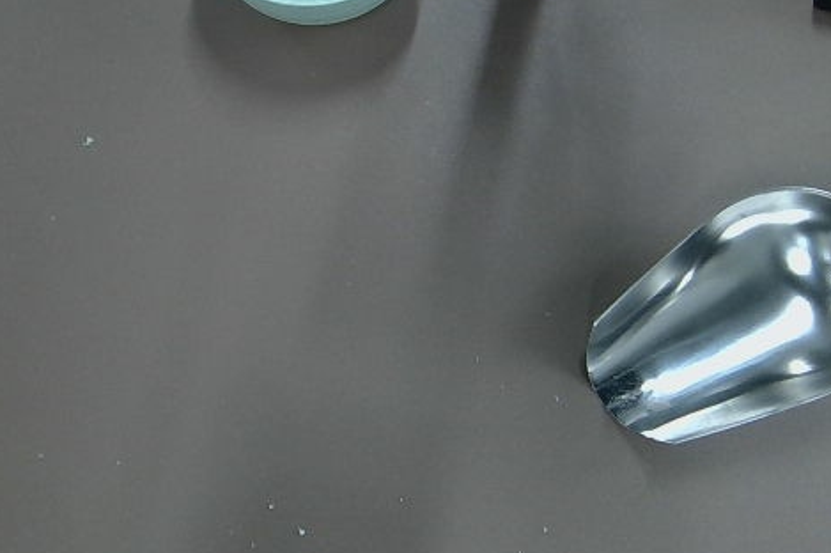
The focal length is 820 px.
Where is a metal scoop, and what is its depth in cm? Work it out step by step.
Location: (748, 319)
Edge pixels: (729, 207), (798, 407)
Apparent size = sqrt((798 - 729)**2 + (407 - 207)**2) = 212 px
Physical size ~ 9.9 cm
Depth = focal length * physical size / apparent size = 820 * 9.9 / 212 = 38.3 cm
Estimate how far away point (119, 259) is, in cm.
45.2
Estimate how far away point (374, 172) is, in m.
0.46
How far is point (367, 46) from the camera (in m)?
0.48
